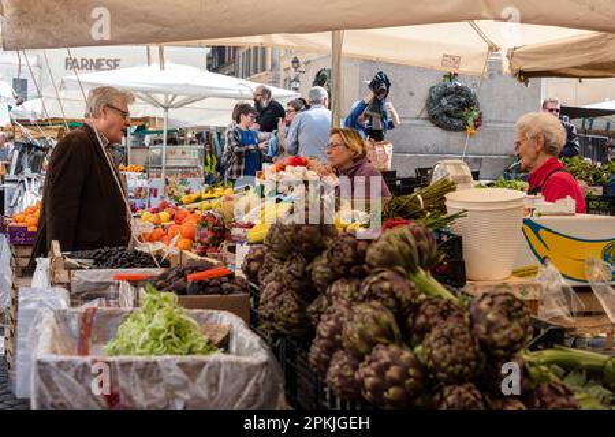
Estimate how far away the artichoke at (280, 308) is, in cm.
263.4
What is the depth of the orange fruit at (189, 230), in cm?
622.5
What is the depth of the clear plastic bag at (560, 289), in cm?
440.8
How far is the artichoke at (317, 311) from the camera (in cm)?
249.6
